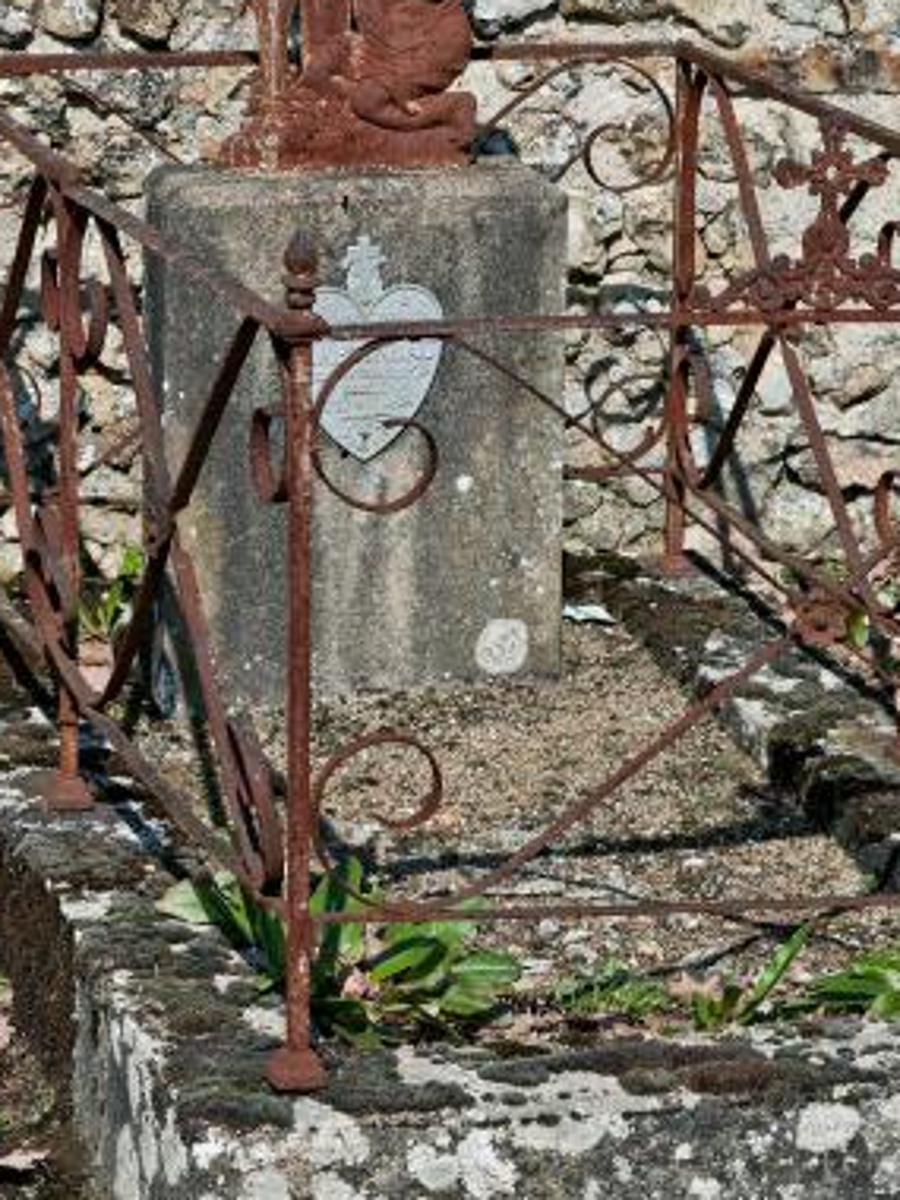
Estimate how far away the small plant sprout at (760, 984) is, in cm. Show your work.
Opposite edges: (692, 1016), (809, 937)
Physical size: about 20.3 cm
Apparent size = sqrt((809 - 692)^2 + (1016 - 937)^2) = 141 px
Focal length: about 3520 px
Depth = focal length * physical size / apparent size = 3520 * 20.3 / 141 = 506.8 cm
